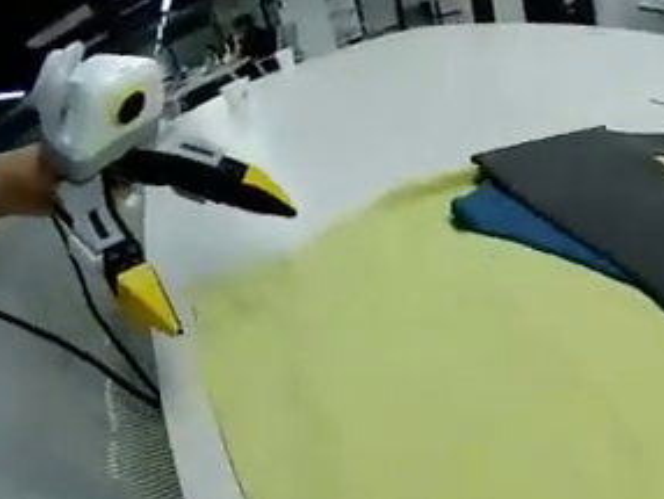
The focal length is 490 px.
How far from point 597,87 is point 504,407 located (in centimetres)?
55.6

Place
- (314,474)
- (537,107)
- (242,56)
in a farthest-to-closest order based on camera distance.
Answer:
(242,56) > (537,107) > (314,474)

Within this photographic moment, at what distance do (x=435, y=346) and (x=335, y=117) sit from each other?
0.557 meters

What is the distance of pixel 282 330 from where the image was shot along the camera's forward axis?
28.5 centimetres

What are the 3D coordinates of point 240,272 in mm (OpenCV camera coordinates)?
(-70, 14, 372)

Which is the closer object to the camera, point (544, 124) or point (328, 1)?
point (544, 124)

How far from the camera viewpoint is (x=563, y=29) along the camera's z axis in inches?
46.21

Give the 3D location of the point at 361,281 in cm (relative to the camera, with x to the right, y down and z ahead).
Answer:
(1.8, 2.0, 29.8)

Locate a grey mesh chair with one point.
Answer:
[17, 437]

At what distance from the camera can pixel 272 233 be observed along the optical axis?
414mm

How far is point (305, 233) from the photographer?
390 millimetres

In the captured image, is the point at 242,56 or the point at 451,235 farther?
the point at 242,56

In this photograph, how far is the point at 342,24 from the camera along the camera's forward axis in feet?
18.928

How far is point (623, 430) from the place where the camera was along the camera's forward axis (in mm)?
150

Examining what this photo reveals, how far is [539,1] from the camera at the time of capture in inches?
96.11

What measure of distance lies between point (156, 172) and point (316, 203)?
155mm

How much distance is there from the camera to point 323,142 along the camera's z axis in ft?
2.012

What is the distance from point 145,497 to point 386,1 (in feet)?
20.694
